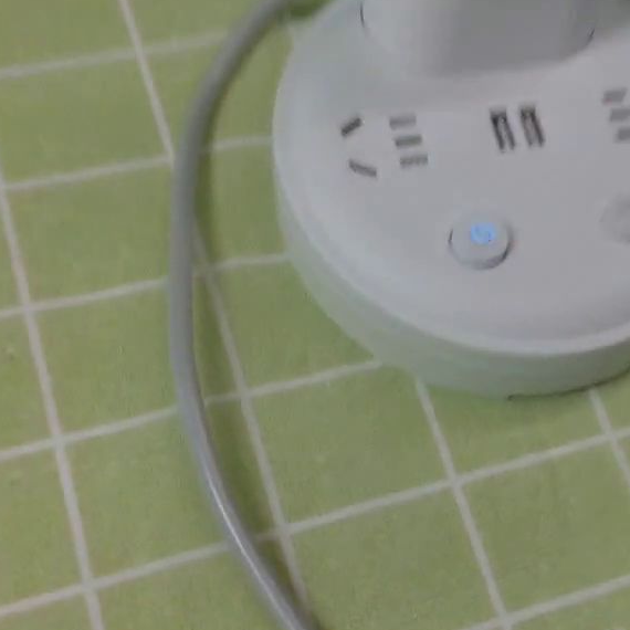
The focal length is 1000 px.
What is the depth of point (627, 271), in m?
0.27
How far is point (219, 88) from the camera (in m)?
0.30
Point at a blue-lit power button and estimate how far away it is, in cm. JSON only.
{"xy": [480, 239], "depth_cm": 26.0}
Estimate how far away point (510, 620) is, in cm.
25.6
